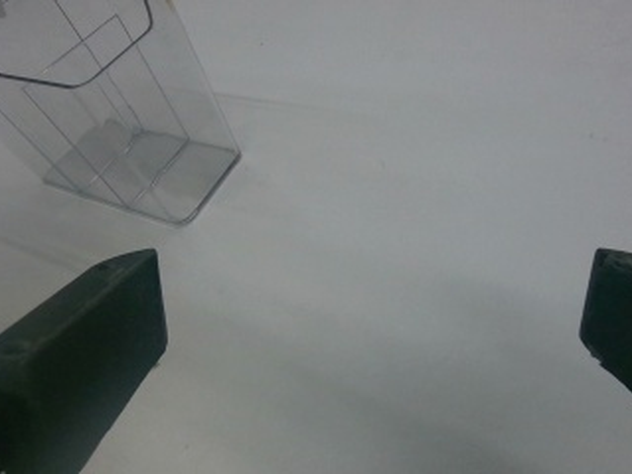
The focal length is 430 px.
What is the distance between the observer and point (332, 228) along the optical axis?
202 mm

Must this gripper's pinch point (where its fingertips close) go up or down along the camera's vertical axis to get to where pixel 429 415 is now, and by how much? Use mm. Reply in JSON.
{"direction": "down", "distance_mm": 52}

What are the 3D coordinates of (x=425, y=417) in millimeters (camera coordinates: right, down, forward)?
(37, 61, 144)

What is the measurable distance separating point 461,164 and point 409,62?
3.74 inches

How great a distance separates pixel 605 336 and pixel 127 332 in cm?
8.9

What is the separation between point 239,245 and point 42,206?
14.2 cm

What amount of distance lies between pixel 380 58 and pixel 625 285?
0.237 meters

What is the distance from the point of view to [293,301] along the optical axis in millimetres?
183

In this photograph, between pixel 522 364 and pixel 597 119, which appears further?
pixel 597 119

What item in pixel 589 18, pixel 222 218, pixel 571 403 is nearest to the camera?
pixel 571 403

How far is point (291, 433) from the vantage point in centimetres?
15.1

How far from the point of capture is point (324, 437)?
148 millimetres

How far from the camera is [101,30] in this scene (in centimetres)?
21.0

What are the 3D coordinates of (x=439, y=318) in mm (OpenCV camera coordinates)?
(48, 32, 164)

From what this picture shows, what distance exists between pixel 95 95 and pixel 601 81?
24.2 cm

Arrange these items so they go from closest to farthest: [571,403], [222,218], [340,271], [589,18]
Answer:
[571,403], [340,271], [222,218], [589,18]

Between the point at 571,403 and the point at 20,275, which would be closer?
the point at 571,403

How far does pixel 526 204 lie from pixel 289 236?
108 millimetres

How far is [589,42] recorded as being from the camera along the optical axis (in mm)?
239

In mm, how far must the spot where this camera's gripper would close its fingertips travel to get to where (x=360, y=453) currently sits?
70

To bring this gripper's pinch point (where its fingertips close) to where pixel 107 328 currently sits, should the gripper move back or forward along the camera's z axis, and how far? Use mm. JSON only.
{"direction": "back", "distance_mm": 41}

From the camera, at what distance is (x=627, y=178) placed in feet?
0.595

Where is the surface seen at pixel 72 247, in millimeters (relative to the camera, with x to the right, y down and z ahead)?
(-131, 6, 234)

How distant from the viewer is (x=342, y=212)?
0.206 meters

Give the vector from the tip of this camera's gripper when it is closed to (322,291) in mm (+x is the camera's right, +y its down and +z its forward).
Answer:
(-10, 15, 70)

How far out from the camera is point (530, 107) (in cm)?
21.9

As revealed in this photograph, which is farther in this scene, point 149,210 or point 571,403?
point 149,210
